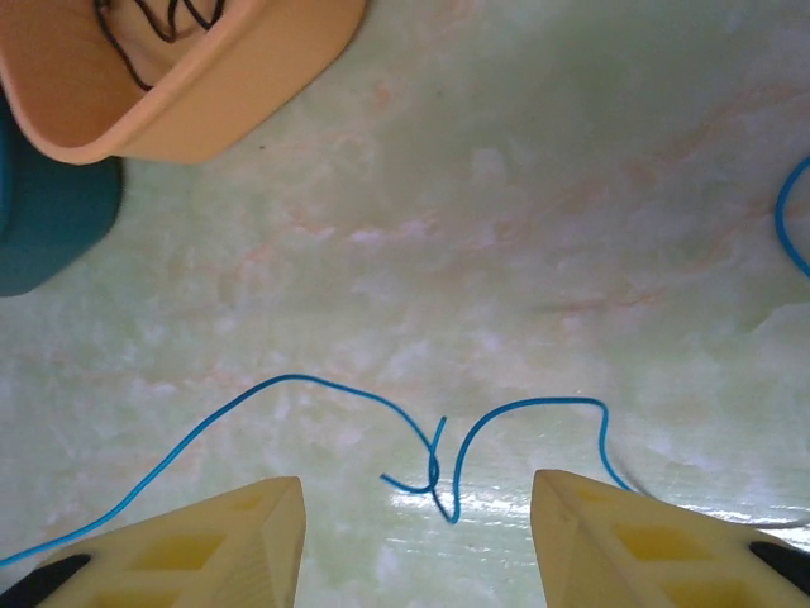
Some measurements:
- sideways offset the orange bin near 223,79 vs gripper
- Left 7.1 centimeters
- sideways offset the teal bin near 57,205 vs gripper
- Left 17.5 centimeters
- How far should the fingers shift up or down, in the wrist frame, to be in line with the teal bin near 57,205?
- Up 1.6 centimeters
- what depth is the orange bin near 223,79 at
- Approximately 18.3 centimeters
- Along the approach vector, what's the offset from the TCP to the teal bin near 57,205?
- Approximately 17.0 centimeters
